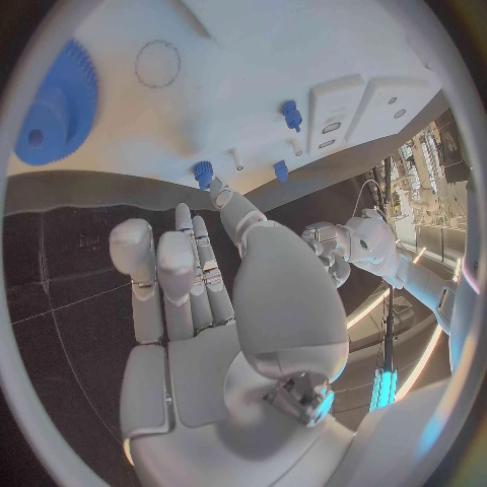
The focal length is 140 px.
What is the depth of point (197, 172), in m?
0.141
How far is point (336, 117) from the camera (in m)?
0.099
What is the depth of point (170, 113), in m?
0.071
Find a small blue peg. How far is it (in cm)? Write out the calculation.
Location: (203, 172)
Opposite edges: (195, 178), (213, 173)
Size in pixels = sqrt((213 - 195)^2 + (178 - 173)^2) = 19 px
Physical size: about 2.0 cm
Depth = focal length * physical size / size in pixels = 140 * 2.0 / 19 = 14.7 cm
